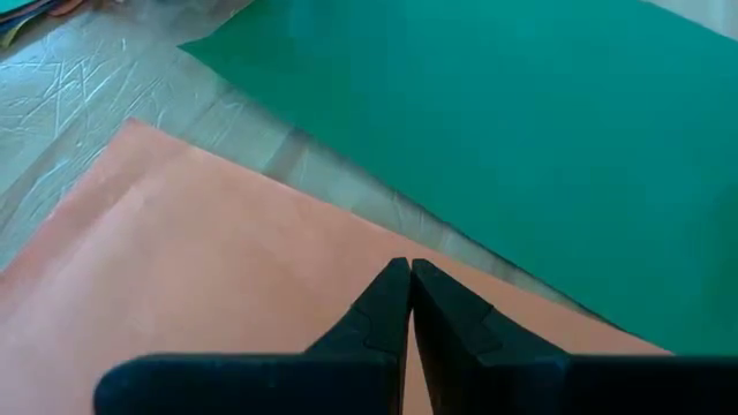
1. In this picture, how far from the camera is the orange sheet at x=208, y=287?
152mm
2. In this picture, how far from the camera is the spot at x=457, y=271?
170mm
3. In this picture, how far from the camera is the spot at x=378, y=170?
183mm
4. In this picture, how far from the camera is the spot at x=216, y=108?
183mm
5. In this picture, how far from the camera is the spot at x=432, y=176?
186mm
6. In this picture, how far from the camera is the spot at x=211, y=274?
154mm
